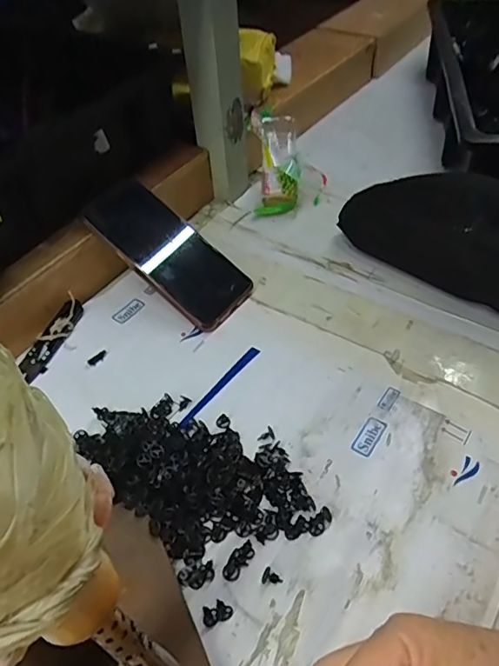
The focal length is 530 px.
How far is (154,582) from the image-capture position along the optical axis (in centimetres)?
33.1

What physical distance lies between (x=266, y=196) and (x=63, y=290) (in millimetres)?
253

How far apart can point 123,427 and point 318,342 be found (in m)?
0.183

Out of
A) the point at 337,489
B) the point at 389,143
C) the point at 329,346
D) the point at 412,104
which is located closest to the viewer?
the point at 337,489

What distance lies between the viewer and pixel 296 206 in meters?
0.626

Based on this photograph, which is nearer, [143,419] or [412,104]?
[143,419]

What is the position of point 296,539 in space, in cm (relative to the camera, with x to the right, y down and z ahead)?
(3.1, 13.6, 35.2)

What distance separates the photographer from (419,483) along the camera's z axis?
1.226 ft

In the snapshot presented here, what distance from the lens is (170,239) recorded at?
51.9cm

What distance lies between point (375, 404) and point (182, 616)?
0.206 metres

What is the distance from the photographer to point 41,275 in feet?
1.559

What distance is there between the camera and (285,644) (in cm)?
31.4

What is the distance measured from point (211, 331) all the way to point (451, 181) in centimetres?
25.9

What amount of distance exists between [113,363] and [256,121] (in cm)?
34.4

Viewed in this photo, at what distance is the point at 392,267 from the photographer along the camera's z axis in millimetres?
533

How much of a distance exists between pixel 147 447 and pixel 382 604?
18.9cm

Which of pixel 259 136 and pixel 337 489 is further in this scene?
pixel 259 136

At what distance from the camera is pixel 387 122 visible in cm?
74.0

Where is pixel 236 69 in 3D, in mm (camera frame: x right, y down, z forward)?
(-14, -283, 572)

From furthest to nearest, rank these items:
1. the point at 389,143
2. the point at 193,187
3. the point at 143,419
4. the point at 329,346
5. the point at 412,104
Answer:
the point at 412,104, the point at 389,143, the point at 193,187, the point at 329,346, the point at 143,419

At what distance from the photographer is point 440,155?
0.667 meters

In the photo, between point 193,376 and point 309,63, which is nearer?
point 193,376

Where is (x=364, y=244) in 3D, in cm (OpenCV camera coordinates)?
(11.7, -9.0, 54.3)
